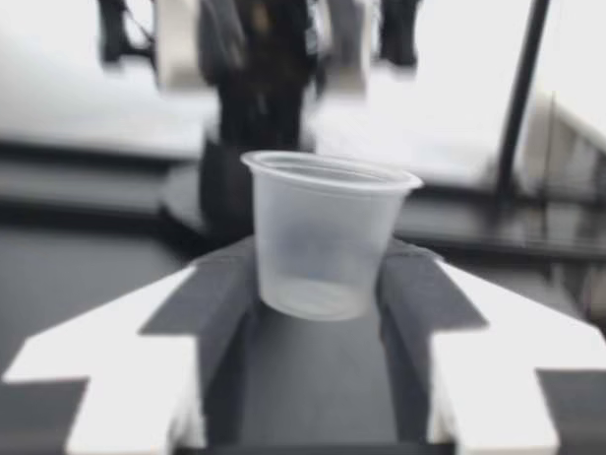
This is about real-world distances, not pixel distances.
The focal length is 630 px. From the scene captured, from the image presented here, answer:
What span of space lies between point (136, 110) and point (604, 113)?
3.053ft

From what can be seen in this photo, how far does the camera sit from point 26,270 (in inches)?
22.28

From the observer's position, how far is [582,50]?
4.410ft

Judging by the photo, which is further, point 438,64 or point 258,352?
point 438,64

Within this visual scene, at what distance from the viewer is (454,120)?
34.14 inches

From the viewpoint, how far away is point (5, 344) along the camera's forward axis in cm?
47.2

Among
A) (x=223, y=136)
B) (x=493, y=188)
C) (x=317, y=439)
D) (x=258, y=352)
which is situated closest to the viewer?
(x=317, y=439)

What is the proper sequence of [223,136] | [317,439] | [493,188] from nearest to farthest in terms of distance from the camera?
[317,439] → [223,136] → [493,188]

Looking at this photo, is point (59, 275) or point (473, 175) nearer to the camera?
point (59, 275)

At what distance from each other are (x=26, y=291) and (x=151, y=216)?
158mm

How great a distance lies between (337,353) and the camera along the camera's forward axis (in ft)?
1.612

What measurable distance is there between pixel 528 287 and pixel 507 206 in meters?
0.209

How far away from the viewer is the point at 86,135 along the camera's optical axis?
0.917m

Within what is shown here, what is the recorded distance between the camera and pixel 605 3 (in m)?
1.283

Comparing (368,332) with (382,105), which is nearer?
(368,332)

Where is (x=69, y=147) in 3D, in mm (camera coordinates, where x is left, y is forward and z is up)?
(297, 810, 102)

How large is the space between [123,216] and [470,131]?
19.18 inches

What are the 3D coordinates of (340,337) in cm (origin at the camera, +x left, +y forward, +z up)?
(-3.1, 51.0, -8.9)

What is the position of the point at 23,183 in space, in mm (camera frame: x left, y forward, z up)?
(321, 731, 50)

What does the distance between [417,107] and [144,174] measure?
0.379 metres

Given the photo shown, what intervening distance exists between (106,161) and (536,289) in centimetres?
53.7

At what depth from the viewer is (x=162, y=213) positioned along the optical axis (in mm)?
649

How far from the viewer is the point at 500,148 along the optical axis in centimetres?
80.4
